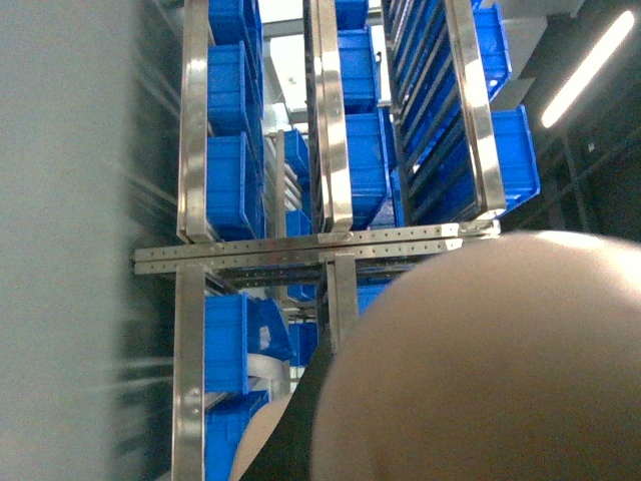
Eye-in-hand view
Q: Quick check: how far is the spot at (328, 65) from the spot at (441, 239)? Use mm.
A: 854 millimeters
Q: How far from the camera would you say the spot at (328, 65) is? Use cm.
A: 166.3 centimeters
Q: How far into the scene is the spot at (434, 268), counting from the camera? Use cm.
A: 7.3 centimeters
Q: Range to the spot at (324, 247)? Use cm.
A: 161.4 centimeters
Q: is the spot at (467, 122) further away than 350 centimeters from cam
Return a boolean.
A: False
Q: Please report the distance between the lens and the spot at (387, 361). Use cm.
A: 6.6 centimeters
